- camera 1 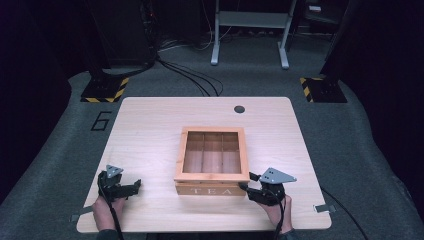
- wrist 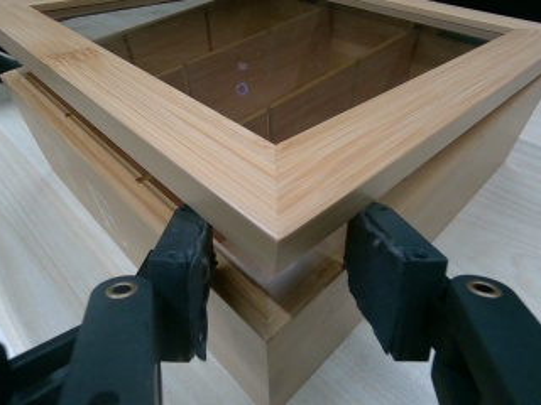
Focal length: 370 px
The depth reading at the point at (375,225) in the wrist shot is 0.082 meters.
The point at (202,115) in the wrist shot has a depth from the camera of 0.099 meters.
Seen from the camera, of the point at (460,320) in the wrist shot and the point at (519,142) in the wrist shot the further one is the point at (519,142) in the wrist shot.
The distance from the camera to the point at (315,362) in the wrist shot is 0.147 meters.
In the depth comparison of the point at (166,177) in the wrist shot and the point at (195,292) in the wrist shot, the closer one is the point at (195,292) in the wrist shot.
